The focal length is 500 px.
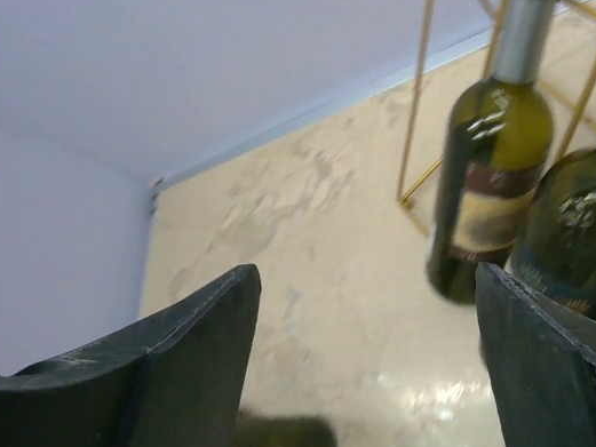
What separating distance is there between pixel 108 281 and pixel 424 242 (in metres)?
0.614

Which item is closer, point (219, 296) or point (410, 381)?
point (219, 296)

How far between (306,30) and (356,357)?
0.388m

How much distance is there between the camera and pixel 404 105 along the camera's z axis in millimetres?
603

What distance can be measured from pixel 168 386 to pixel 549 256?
25.4 cm

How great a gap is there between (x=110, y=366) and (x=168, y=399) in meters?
0.017

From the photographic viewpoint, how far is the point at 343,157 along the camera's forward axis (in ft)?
2.134

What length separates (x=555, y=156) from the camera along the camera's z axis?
44.8 centimetres

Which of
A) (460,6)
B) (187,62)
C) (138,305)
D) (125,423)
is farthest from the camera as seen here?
(138,305)

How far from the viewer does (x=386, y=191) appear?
586mm

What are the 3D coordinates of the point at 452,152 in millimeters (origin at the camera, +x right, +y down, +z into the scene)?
(111, -51, 345)

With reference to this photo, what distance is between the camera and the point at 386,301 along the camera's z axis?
543 millimetres

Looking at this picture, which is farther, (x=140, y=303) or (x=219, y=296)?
(x=140, y=303)

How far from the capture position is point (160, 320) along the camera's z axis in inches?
4.26

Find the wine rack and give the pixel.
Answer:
[421,70]

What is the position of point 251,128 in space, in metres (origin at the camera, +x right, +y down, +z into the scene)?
(-0.071, -0.150, 0.799)

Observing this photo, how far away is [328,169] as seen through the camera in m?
0.664

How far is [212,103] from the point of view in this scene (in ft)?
2.462
